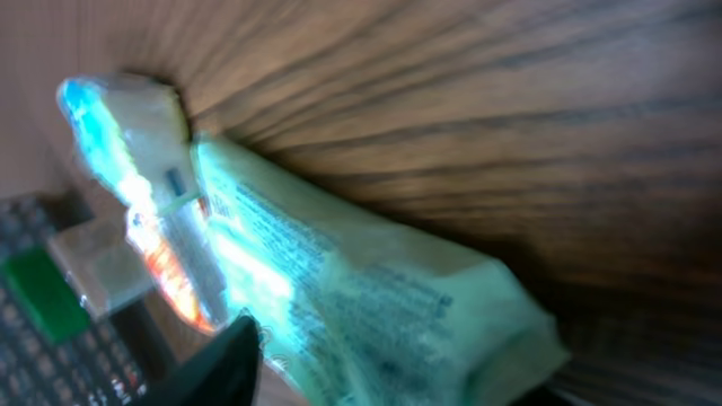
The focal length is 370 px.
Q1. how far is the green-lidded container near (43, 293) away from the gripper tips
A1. 0.24 m

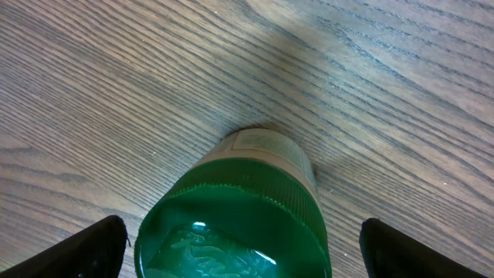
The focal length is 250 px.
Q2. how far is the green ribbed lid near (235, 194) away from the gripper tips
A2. 0.03 m

